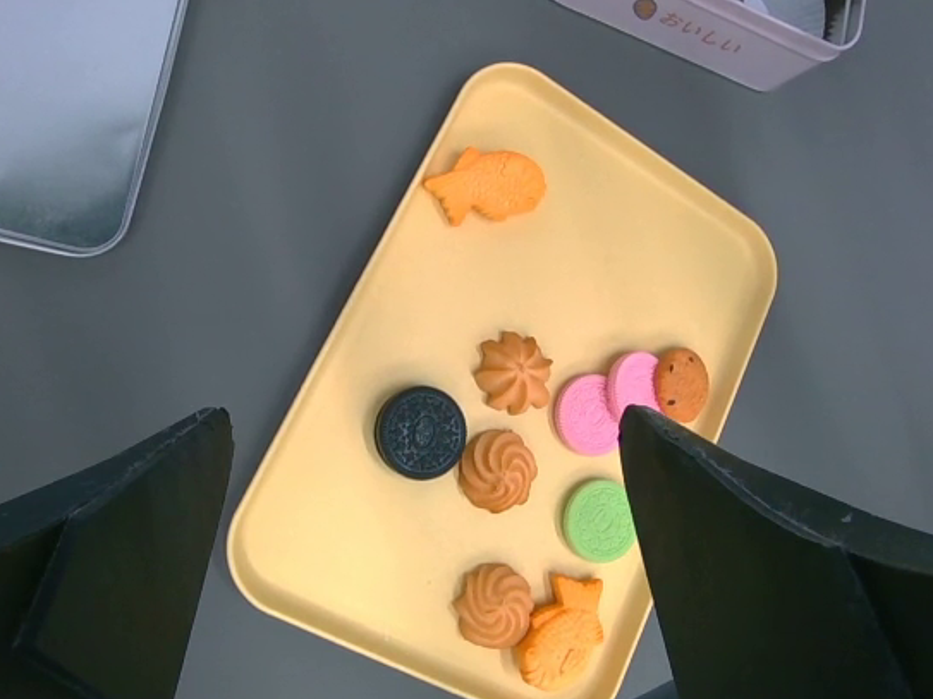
### Sliding the orange cookie @ x=679, y=371 away from the black cookie @ x=420, y=423? Push it right or left, as the camera sees it?
Right.

### To get the orange cookie @ x=679, y=371 out of the picture by the shortest sideways route, do I slide it right or left?
Right.

